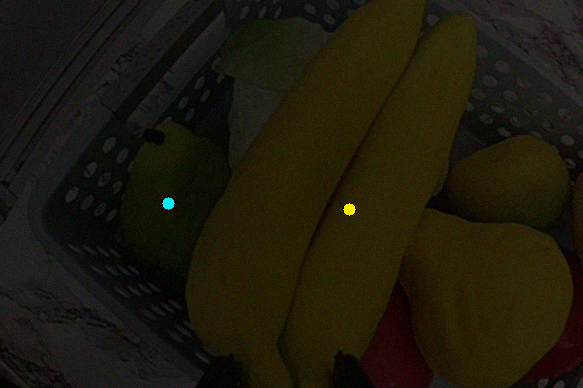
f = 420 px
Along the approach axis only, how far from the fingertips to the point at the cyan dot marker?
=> It's 0.08 metres.
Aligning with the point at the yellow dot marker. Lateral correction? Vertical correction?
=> Roughly 0.02 metres right and 0.03 metres up.
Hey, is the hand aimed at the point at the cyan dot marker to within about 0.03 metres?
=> No.
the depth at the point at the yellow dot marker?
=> Roughly 0.10 metres from the viewpoint.
